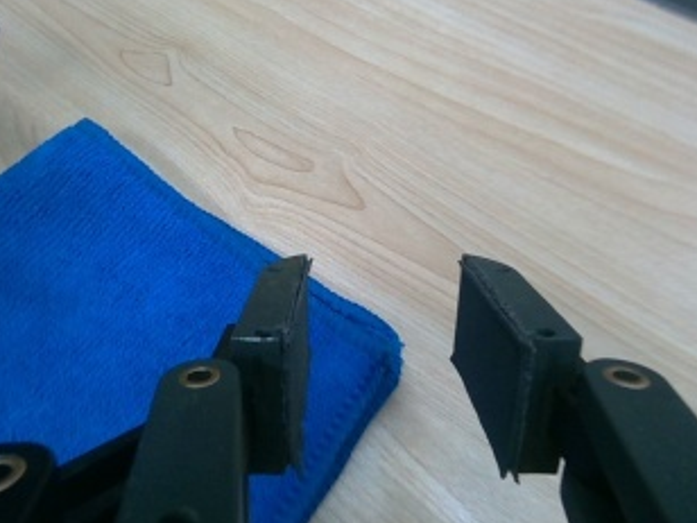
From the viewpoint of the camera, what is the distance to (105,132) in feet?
0.541

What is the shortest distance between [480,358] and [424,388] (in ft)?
0.202

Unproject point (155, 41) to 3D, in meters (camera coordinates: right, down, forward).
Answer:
(-0.085, -0.097, 0.215)

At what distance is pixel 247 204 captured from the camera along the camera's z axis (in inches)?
6.95

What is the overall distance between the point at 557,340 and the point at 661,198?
14.9 centimetres

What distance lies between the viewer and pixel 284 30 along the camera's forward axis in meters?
0.223

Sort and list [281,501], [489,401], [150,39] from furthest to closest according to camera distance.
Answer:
[150,39] → [281,501] → [489,401]

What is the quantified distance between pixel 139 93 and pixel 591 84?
192 mm

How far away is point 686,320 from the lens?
16.3 cm

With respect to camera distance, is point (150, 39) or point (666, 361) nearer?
point (666, 361)

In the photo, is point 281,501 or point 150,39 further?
point 150,39

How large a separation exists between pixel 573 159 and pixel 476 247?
0.198ft

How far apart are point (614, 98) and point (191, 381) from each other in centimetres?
21.5

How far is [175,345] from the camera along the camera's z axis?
14.4 centimetres

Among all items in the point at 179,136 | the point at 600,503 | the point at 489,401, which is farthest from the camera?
the point at 179,136

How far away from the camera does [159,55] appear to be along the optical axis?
211 mm

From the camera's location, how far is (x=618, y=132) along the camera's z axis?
0.664 feet

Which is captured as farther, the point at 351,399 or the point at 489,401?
the point at 351,399

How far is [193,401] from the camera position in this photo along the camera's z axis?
0.207ft

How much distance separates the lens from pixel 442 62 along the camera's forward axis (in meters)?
0.217

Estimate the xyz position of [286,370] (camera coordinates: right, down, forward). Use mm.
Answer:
(-9, 16, 74)

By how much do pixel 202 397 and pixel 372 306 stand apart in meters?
0.100

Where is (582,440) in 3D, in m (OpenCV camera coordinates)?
(0.032, 0.024, 0.067)
